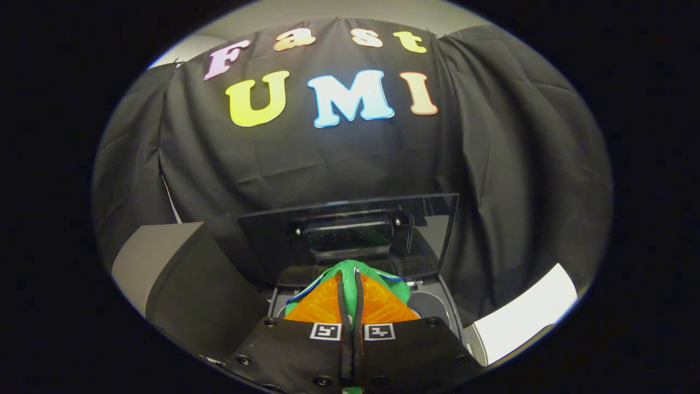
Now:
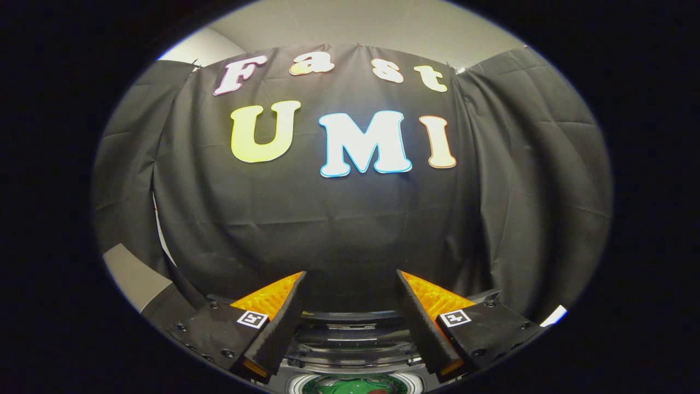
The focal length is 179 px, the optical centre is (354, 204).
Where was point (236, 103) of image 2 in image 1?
[228, 82]
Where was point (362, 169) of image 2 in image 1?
[350, 118]
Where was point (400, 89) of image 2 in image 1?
[379, 52]
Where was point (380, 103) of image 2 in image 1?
[362, 64]
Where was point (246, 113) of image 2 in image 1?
[239, 87]
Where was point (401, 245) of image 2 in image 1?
[392, 183]
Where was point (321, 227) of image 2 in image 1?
[320, 172]
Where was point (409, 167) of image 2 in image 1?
[392, 114]
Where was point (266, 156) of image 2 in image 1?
[264, 119]
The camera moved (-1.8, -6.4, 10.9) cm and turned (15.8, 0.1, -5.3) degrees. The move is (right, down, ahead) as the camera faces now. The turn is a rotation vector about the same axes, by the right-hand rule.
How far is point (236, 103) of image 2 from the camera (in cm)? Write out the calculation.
In image 1: (228, 82)
Lens distortion: too large to triangulate
Depth by eye ≈ 56.3 cm
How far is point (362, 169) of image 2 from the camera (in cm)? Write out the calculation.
In image 1: (350, 118)
Lens distortion: too large to triangulate
Depth by eye ≈ 65.2 cm
